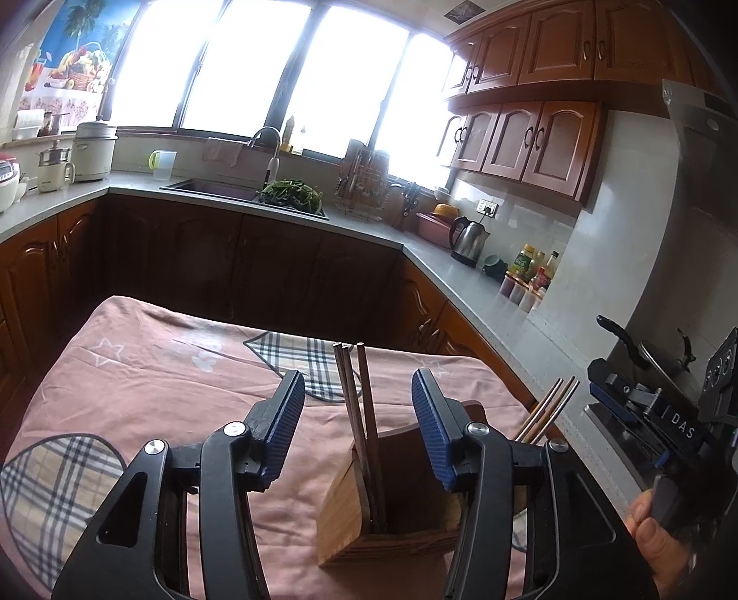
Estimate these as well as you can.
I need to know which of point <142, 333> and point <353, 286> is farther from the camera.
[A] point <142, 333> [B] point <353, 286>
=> B
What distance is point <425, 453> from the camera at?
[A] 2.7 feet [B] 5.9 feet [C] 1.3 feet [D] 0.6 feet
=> D
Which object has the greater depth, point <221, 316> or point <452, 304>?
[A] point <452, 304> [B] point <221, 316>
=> B
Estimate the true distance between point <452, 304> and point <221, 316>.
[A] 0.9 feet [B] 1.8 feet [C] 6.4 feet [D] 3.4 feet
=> D
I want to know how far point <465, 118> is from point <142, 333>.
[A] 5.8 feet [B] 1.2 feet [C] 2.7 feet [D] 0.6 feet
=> A
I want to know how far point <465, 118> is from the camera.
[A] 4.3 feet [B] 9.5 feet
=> A
